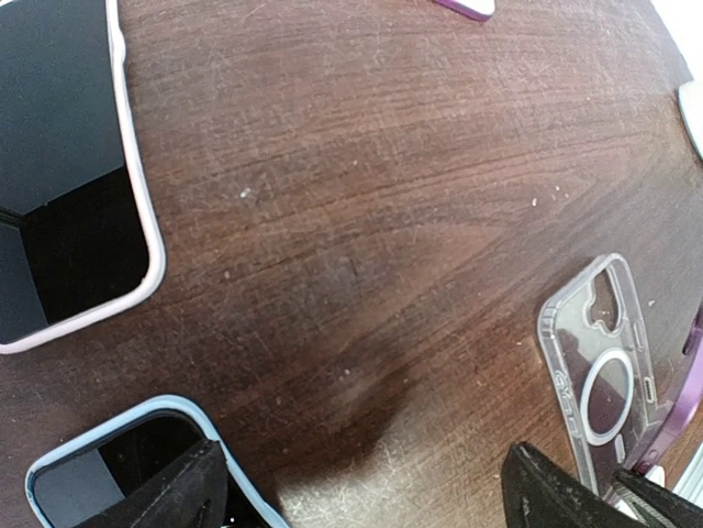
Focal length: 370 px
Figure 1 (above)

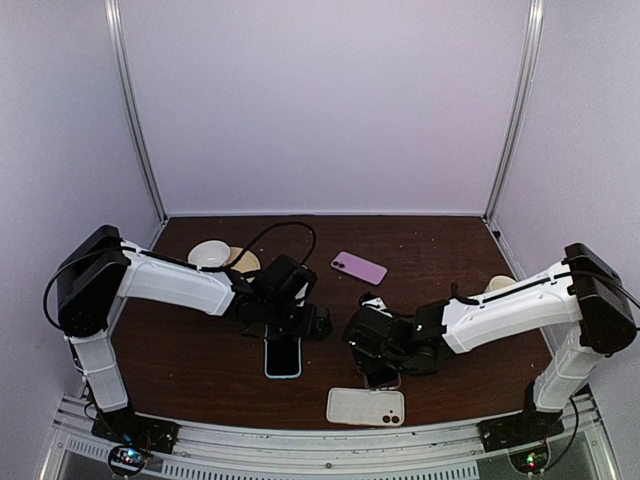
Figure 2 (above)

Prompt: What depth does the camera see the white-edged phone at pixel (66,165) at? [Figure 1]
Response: 9.0 centimetres

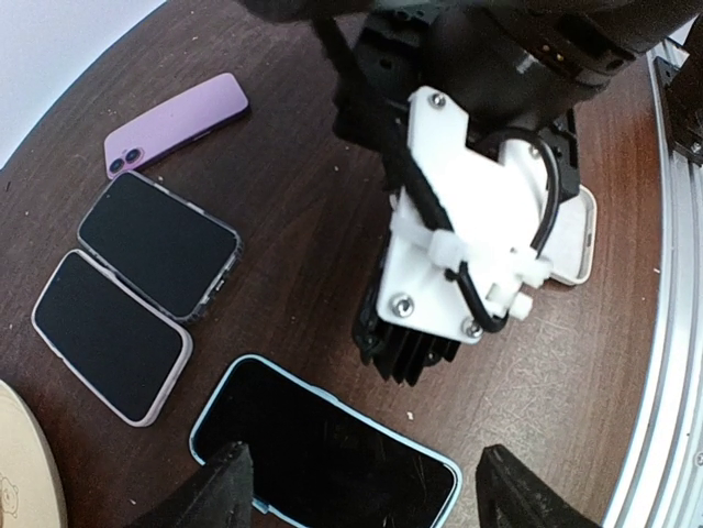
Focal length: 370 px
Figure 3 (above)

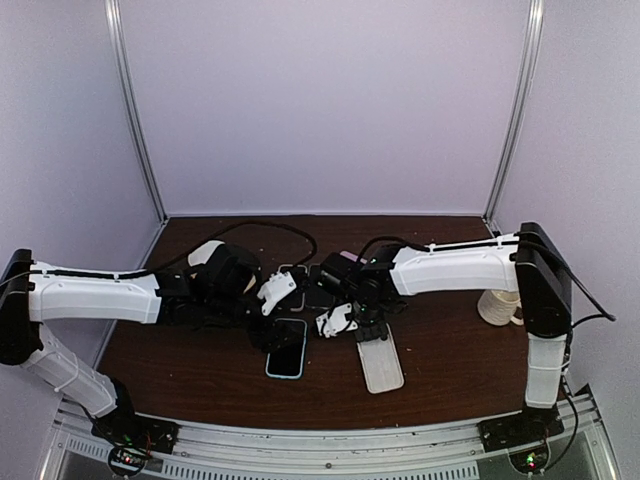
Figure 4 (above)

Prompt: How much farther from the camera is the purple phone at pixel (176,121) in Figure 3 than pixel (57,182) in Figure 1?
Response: 20.1 centimetres

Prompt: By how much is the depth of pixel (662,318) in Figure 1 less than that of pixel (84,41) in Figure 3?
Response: 15.6 centimetres

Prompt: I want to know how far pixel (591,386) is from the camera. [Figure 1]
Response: 16.6 centimetres

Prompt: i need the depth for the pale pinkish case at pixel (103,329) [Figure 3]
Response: 21.6 centimetres

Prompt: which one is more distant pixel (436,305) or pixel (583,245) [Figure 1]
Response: pixel (583,245)

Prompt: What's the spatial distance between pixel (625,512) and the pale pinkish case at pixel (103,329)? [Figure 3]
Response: 38.3 centimetres

